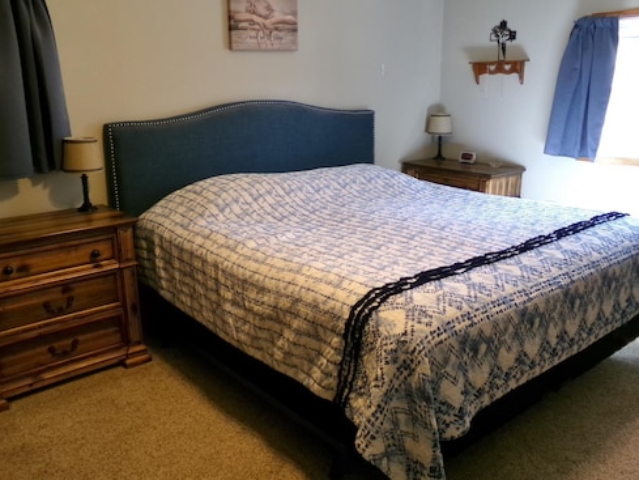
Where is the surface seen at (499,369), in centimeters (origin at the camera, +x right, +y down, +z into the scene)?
(61, 44, 193)

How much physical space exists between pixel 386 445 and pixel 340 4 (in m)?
3.14

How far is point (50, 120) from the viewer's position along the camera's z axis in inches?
105

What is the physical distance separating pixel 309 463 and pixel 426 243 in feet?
3.35

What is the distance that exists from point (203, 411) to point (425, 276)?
1.17 metres

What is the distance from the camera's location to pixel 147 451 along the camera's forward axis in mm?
2168

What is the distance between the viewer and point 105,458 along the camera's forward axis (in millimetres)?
2125

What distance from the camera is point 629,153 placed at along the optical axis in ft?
12.5

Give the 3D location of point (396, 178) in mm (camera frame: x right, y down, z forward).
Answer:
(513, -411, 3744)

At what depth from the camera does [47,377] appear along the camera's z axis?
256 centimetres

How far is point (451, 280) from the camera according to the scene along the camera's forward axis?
6.53 feet

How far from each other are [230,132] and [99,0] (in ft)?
3.29

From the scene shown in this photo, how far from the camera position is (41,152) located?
269 centimetres

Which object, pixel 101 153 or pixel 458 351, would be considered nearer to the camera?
pixel 458 351

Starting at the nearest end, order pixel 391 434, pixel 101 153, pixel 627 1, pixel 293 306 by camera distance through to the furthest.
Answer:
1. pixel 391 434
2. pixel 293 306
3. pixel 101 153
4. pixel 627 1

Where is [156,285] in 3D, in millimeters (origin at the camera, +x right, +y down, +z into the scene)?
(-851, 238, 2886)

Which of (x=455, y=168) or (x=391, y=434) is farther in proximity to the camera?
(x=455, y=168)

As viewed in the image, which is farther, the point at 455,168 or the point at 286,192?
the point at 455,168

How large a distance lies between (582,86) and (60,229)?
3357mm

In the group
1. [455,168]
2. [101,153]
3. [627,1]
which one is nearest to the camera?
[101,153]

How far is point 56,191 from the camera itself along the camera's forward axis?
290 cm

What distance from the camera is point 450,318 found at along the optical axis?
179cm

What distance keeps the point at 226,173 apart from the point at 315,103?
913mm
